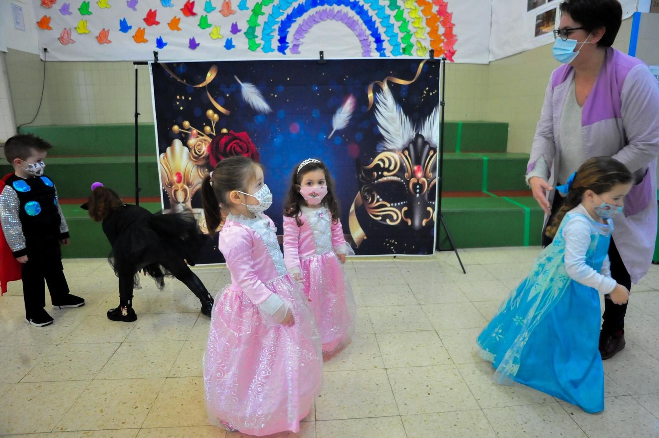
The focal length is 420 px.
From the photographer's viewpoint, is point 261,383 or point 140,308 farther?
point 140,308

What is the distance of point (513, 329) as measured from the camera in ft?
6.07

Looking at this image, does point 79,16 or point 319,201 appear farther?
point 79,16

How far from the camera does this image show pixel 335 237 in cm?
214

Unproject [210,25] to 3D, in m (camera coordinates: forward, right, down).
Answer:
(4.60, -1.29, -2.12)

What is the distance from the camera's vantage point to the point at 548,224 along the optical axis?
1989 mm

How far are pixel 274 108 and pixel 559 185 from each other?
200cm

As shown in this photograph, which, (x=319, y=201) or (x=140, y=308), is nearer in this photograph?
(x=319, y=201)

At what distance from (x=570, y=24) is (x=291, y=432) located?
1.98 meters

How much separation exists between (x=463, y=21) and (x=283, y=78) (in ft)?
9.39

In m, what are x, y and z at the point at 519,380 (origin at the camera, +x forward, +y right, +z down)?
(1.83, 0.84, 0.72)

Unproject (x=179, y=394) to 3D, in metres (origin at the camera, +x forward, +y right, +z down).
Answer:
(1.85, -0.66, 0.77)

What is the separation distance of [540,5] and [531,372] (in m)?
3.78

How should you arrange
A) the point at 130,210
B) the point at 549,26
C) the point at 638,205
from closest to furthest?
the point at 638,205, the point at 130,210, the point at 549,26

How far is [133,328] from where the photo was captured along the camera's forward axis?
248cm

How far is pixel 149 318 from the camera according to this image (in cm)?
261

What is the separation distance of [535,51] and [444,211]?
2.05m

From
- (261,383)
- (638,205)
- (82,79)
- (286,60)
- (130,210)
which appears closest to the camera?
(261,383)

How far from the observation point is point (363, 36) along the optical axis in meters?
4.69

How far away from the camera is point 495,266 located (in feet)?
10.9

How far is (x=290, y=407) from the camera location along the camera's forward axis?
1.49 meters

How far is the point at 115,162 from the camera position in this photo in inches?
165

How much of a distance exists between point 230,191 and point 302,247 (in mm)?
659
